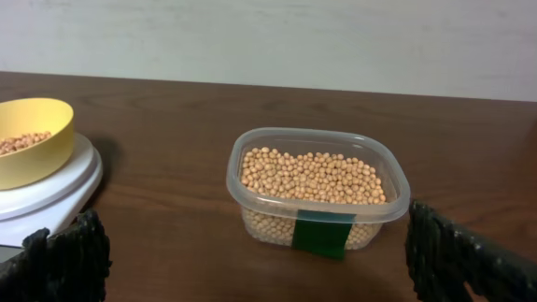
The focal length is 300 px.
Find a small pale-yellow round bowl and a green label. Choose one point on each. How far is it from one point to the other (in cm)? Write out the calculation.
Small pale-yellow round bowl: at (22, 161), depth ≈ 26.9 cm
Green label: at (317, 237), depth ≈ 26.3 cm
Gap in the image plane ≈ 27.0 cm
Depth gap = 26.9 - 26.3 = 0.6 cm
Distance = sqrt(gap in the image plane^2 + depth gap^2) = sqrt(27.0^2 + 0.6^2) = 27.0 cm
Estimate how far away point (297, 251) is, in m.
0.286
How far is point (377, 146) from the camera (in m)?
0.312
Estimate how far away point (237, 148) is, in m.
0.303
